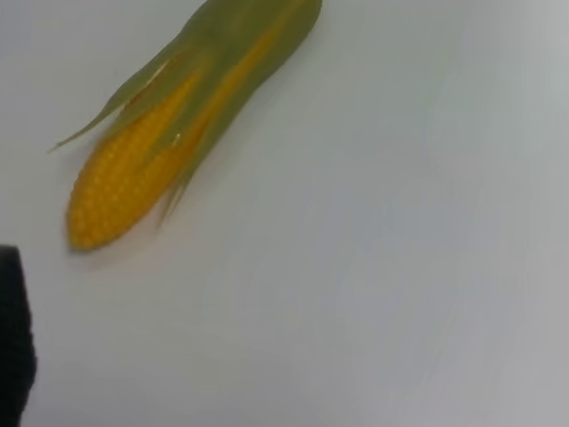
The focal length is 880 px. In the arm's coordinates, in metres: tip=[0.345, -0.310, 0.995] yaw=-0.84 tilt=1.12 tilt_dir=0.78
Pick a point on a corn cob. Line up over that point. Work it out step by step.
Corn cob: at (179, 103)
Where the gripper would land: below the image
Offset right in the image ≈ -0.105 m
Offset up in the image ≈ 0.207 m
Image right, in the arm's axes = (cos(yaw), sin(yaw)) = (cos(-0.84), sin(-0.84)) = (0.667, -0.745)
Image up, in the arm's axes = (-sin(yaw), cos(yaw)) = (0.745, 0.667)
Move = offset right · image right + offset up · image up = -0.105 · (0.667, -0.745) + 0.207 · (0.745, 0.667) = (0.084, 0.216) m
New position = tip + move = (0.345, -0.310) + (0.084, 0.216) = (0.429, -0.094) m
Length of the move = √(0.084² + 0.216²) = 0.232 m
Already lined up (within 0.02 m)? 0.232 ≥ 0.02, so no
